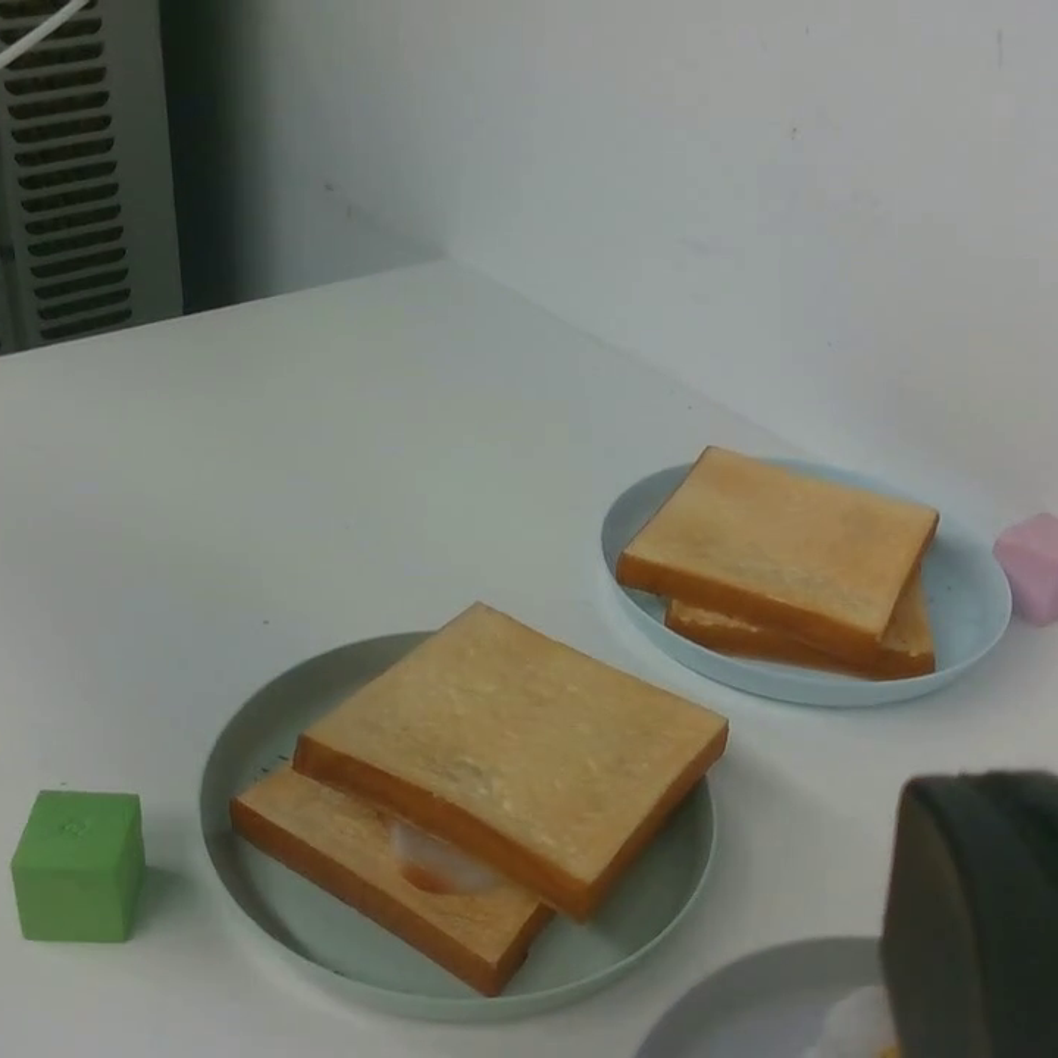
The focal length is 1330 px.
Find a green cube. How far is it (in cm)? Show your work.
Location: (80, 866)
Endpoints: (77, 791), (77, 942)
Apparent size = 942 - 791 = 151 px
Real size: about 4.9 cm
Distance from the camera = focal length * real size / apparent size = 1330 * 4.9 / 151 = 43.2 cm
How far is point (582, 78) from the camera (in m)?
0.797
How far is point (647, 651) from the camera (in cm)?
58.8
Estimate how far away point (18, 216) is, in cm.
113.8
